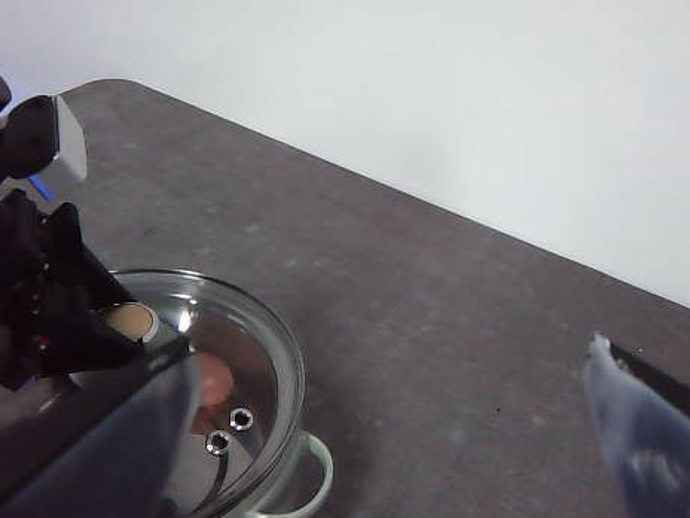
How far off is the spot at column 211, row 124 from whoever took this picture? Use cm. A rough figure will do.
Approximately 103 cm.
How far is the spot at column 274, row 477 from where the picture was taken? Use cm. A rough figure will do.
Approximately 45 cm.
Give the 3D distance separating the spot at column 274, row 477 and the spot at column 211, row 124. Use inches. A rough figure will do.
Approximately 27 in.
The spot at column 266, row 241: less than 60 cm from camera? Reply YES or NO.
NO.
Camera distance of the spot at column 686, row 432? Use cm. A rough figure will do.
Approximately 9 cm.
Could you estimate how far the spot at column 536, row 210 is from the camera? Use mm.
Approximately 841 mm.
